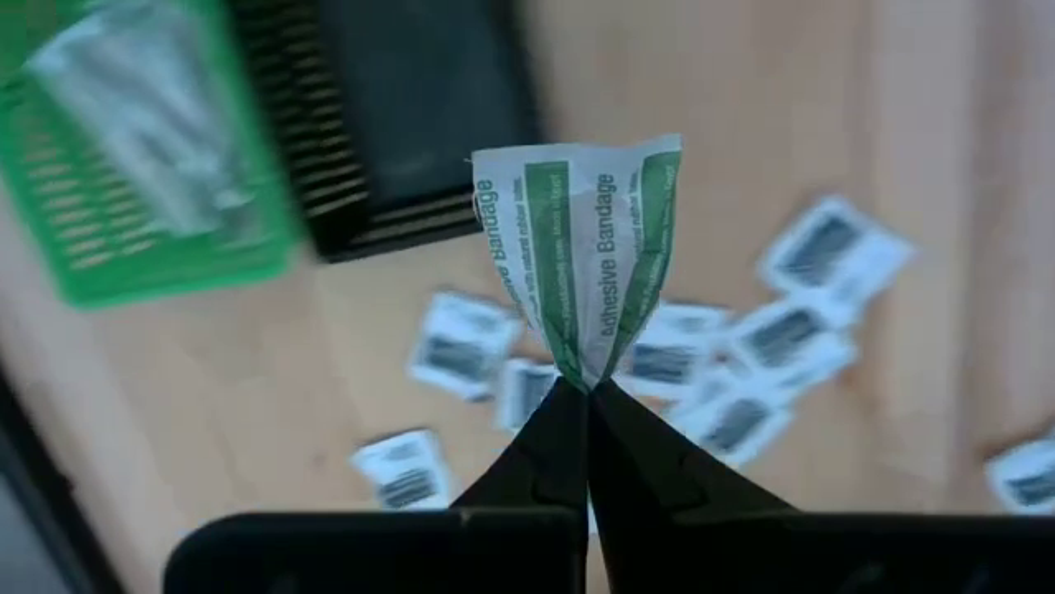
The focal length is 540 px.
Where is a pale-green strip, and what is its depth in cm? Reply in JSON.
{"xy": [544, 174], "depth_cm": 9.3}
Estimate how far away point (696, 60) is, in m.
0.23
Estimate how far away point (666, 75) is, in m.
0.24
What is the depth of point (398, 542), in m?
0.04
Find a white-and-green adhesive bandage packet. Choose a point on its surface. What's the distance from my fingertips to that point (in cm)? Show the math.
Where the fingertips would meet: pixel (581, 396), depth ≈ 11.0 cm
White-and-green adhesive bandage packet: pixel (572, 198), depth ≈ 9.4 cm
Ahead = object depth − fingertip depth = 9.4 − 11.0 = -1.6 cm
Right of the fingertips ≈ -0.3 cm
Down from the fingertips ≈ -3.7 cm
Straight-line distance = √(ahead² + right² + down²) = √((-1.6)² + (-0.3)² + (-3.7)²) = 4.0 cm
